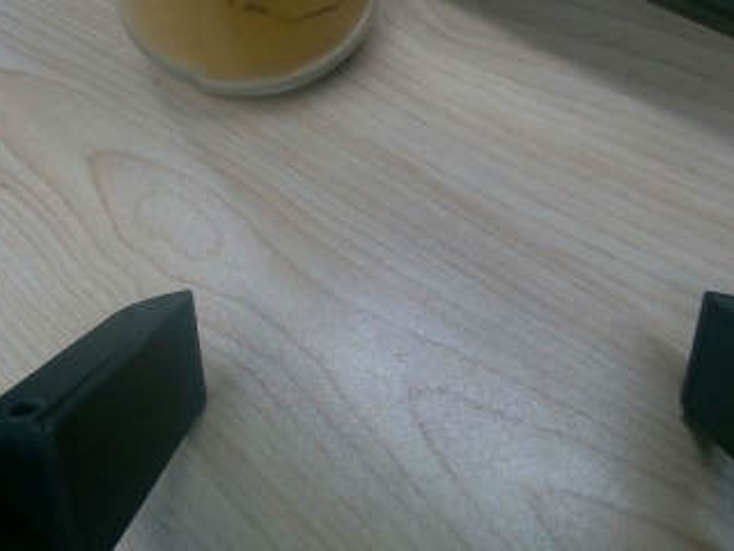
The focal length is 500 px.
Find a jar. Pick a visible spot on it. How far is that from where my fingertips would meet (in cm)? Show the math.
Where the fingertips would meet: pixel (437, 313), depth ≈ 11.2 cm
Jar: pixel (246, 47), depth ≈ 10.8 cm
Forward = object depth - fingertip depth = 10.8 - 11.2 = -0.4 cm
Right of the fingertips ≈ -4.2 cm
Down from the fingertips ≈ -5.8 cm
Straight-line distance = sqrt(forward^2 + right^2 + down^2) = sqrt((-0.4)^2 + (-4.2)^2 + (-5.8)^2) = 7.2 cm
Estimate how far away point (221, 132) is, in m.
0.122
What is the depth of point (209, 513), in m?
0.084
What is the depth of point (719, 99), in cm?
12.5
